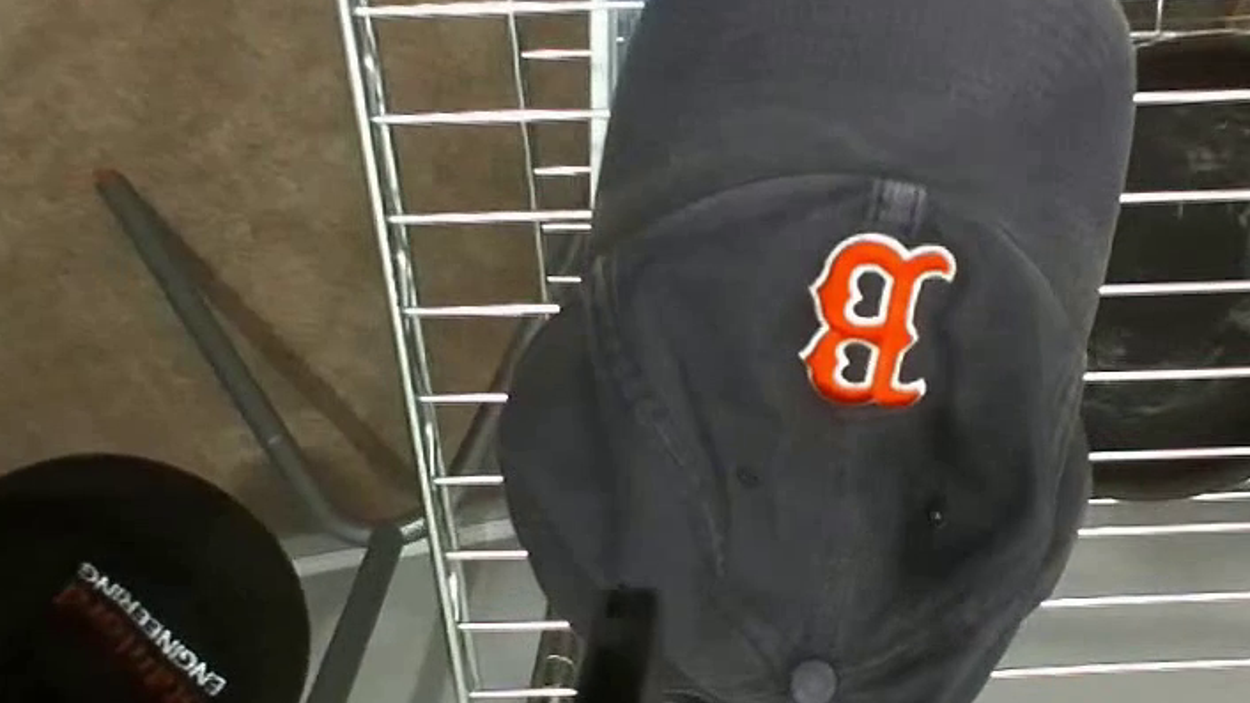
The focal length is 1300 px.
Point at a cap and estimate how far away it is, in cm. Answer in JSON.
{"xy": [792, 445], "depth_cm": 37.5}
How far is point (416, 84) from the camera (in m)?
1.311
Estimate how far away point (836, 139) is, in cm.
35.2
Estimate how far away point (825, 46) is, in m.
0.349
